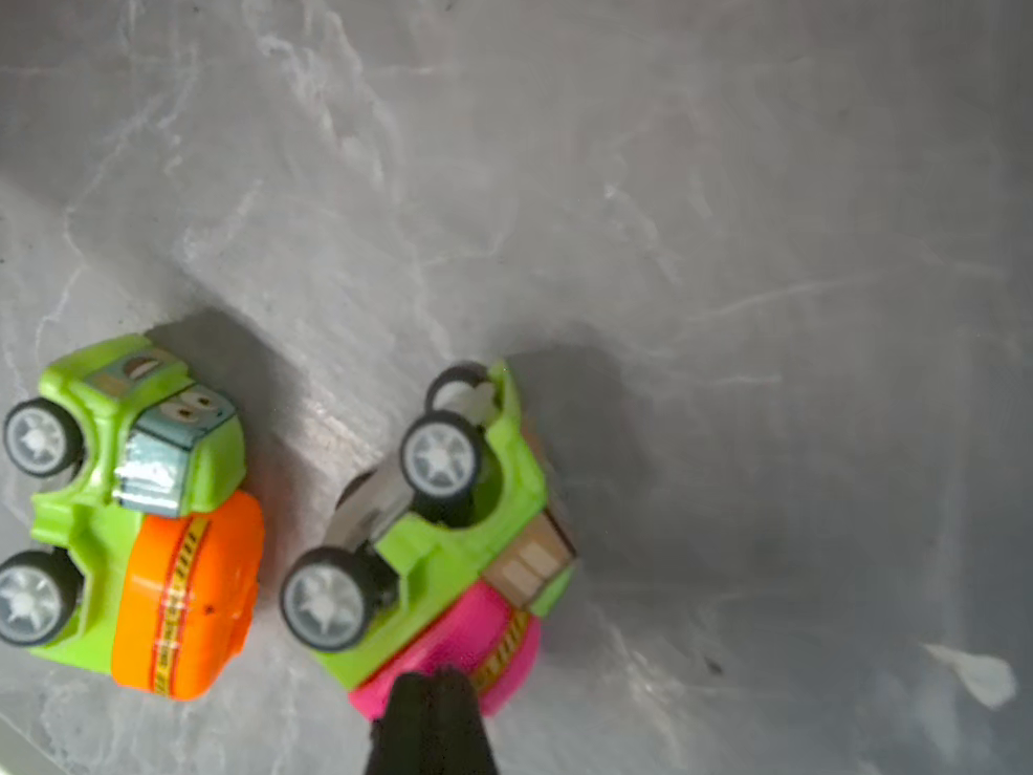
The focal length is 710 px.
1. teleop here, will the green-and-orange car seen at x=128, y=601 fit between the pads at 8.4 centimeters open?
yep
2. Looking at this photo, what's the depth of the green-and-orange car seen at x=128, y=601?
approx. 10.7 centimeters
